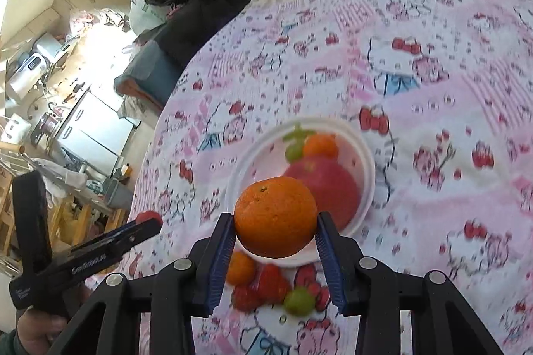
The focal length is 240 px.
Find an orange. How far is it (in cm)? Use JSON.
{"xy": [275, 218], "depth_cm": 10.8}
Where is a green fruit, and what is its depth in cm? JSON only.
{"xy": [298, 301], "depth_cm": 19.8}
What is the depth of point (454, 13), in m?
0.27
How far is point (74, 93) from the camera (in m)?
2.01
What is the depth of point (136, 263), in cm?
33.9
